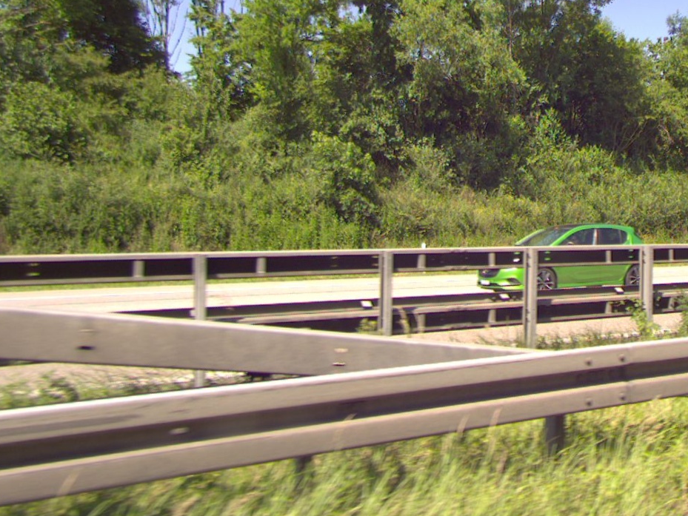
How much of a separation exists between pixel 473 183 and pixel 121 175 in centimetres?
1482

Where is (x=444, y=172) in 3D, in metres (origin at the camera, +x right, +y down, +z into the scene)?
(4.51, -3.67, 32.34)

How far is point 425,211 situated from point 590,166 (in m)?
10.5

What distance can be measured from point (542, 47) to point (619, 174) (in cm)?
736

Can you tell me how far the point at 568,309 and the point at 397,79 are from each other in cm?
2818

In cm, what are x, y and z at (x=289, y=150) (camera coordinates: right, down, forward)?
(-215, -423, 3062)

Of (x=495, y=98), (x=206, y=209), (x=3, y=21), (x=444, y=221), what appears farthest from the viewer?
(x=3, y=21)

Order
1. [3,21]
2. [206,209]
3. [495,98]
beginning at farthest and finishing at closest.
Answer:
[3,21]
[495,98]
[206,209]

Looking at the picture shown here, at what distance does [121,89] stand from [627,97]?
2396 centimetres

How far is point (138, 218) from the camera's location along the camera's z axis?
25.5 meters

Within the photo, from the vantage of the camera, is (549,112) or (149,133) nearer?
(149,133)

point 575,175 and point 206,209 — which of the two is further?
point 575,175

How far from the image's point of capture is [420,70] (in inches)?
1253

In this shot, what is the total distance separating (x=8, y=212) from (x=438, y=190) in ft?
50.2

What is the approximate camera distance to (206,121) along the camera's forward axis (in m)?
30.8

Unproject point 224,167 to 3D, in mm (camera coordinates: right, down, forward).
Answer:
(-4390, -3327, 28899)

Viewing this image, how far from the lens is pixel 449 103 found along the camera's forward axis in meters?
33.8

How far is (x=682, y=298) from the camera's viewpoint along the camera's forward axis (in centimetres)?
661

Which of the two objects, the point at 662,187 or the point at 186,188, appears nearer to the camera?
the point at 186,188

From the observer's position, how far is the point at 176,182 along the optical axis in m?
26.9

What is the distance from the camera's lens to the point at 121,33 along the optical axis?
37.9m

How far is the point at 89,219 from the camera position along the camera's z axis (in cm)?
2463

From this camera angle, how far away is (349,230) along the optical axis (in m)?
26.9
